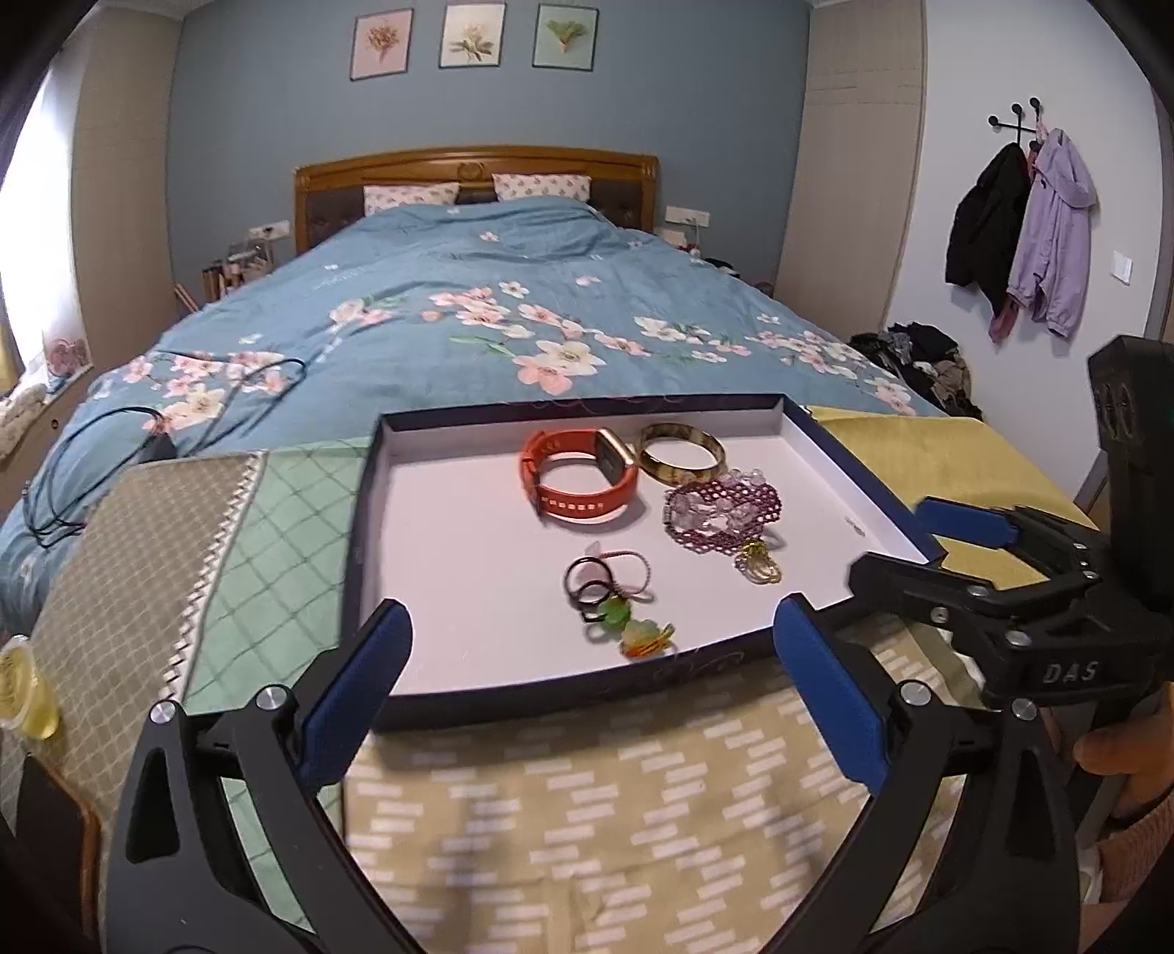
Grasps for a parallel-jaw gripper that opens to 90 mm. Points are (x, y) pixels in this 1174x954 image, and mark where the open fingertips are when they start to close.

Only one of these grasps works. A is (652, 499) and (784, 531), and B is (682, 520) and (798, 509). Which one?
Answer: A

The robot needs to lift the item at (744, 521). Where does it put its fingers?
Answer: [[712, 473], [781, 564]]

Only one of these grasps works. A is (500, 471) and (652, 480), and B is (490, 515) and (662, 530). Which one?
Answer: A

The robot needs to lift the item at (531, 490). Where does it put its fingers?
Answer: [[503, 472], [651, 484]]

